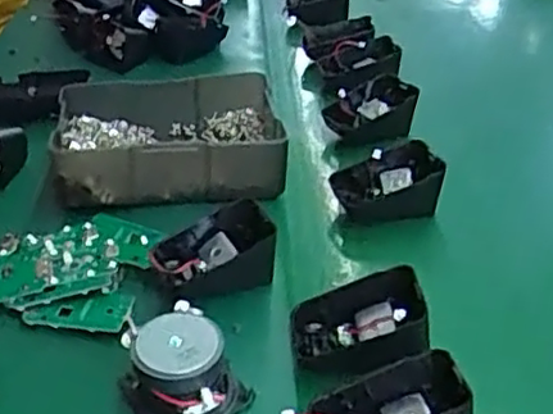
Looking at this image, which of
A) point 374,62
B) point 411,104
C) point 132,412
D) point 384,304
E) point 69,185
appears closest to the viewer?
point 132,412

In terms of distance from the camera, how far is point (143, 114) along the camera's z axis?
1.942 feet

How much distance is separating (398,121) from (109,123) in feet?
0.74

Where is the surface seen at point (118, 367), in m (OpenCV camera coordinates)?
(-0.082, 0.083, 0.400)

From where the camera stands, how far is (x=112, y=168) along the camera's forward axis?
1.686ft

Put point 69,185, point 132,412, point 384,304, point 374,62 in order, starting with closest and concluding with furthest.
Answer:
1. point 132,412
2. point 384,304
3. point 69,185
4. point 374,62

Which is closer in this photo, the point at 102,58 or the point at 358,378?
the point at 358,378

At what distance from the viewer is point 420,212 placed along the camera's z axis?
525mm

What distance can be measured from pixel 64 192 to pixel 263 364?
19.2 centimetres

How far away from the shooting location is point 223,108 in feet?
1.96

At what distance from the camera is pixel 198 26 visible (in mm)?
755

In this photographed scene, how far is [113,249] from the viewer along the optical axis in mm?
457

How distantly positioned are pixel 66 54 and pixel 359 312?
0.49 m

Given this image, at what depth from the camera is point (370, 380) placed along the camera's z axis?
1.259ft

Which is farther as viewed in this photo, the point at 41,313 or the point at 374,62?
the point at 374,62

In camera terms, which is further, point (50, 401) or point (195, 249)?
point (195, 249)

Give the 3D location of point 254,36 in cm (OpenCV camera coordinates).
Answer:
(-2.2, -17.4, 77.8)

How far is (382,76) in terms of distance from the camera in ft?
2.04

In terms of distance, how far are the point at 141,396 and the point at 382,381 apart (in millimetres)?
116

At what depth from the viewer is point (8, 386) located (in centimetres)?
38.8

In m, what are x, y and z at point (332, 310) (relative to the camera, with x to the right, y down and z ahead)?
(0.029, 0.055, 0.426)

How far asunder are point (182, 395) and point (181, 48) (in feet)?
1.47

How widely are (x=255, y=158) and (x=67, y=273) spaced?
145mm
